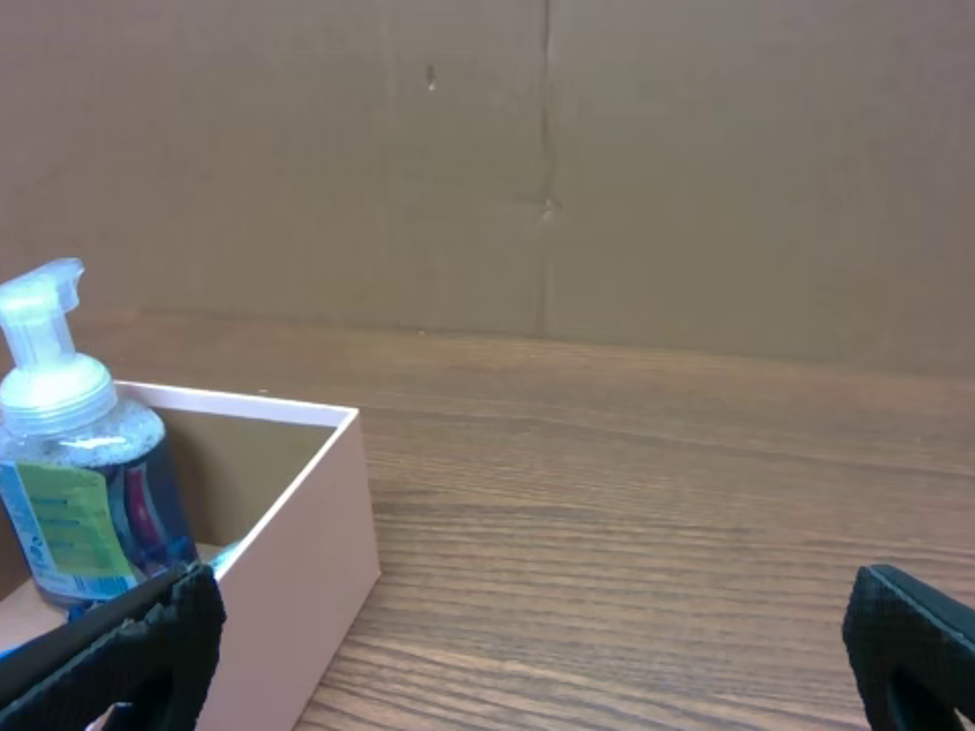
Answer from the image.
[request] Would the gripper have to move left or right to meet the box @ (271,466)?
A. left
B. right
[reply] A
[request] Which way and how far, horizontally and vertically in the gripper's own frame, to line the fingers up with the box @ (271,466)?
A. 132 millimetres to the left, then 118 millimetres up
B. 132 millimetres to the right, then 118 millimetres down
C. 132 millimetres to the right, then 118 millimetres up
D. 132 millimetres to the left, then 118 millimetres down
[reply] D
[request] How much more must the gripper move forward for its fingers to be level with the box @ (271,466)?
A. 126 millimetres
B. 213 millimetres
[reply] B
